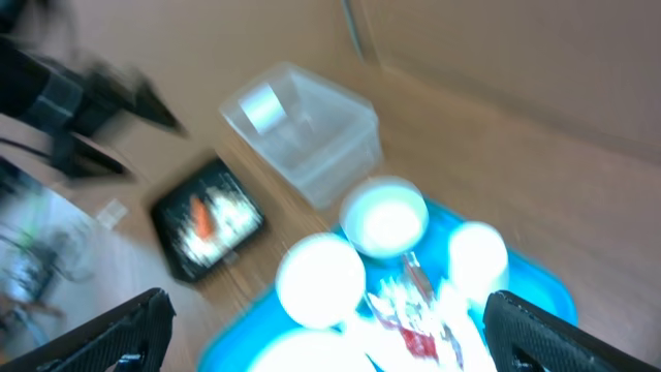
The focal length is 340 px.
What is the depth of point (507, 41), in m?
0.507
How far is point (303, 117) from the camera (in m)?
0.769
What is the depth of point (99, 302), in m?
0.614
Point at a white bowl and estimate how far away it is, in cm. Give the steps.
Location: (384, 216)
Edge pixels: (347, 236), (422, 198)
Size in pixels = sqrt((422 - 347)^2 + (236 - 198)^2) = 84 px
Actual size: about 12.4 cm
Distance = focal length * actual size / size in pixels = 340 * 12.4 / 84 = 50.2 cm
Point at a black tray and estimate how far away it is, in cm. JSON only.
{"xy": [170, 207], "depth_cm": 71.0}
